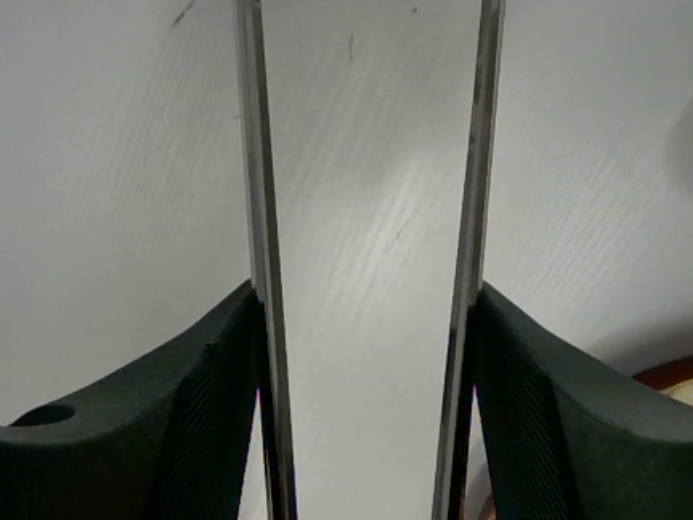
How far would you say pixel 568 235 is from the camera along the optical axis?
272mm

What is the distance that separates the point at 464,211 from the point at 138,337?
164 millimetres

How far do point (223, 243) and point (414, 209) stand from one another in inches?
3.38

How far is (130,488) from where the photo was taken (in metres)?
0.06

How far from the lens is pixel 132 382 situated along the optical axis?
3.57 inches

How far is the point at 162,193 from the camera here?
0.902 feet

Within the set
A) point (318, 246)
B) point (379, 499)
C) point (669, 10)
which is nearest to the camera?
point (669, 10)

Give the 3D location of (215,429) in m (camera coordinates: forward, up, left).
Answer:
(0.096, -0.025, 0.019)

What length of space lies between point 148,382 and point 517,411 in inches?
2.13

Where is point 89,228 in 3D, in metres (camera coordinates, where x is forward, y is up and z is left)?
(0.284, 0.014, 0.114)

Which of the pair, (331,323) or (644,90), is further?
(331,323)

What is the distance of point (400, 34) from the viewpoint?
24.2 cm

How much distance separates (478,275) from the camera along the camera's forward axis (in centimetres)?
28.2

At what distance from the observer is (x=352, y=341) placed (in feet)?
0.99

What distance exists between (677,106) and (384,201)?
127 mm

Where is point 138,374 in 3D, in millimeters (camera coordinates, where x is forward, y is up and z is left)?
(95, -17, 30)

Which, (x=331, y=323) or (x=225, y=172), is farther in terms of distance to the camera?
(x=331, y=323)

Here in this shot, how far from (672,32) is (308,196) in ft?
0.53

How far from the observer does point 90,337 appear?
307mm

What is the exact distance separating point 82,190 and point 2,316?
8.0 centimetres

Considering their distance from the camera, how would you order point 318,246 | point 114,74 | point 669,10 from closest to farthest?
point 669,10 → point 114,74 → point 318,246

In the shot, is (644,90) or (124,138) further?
(124,138)

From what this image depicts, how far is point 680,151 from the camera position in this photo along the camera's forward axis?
0.25m
